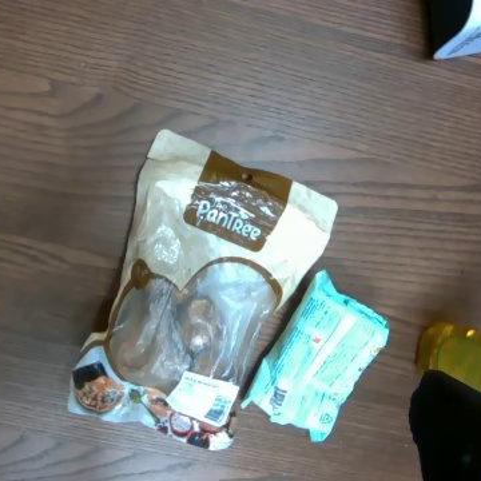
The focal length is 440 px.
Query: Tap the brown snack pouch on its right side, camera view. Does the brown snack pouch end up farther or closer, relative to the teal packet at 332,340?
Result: farther
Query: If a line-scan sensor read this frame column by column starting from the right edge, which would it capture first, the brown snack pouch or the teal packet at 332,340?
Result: the teal packet
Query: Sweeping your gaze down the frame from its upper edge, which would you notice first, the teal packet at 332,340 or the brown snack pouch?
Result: the brown snack pouch
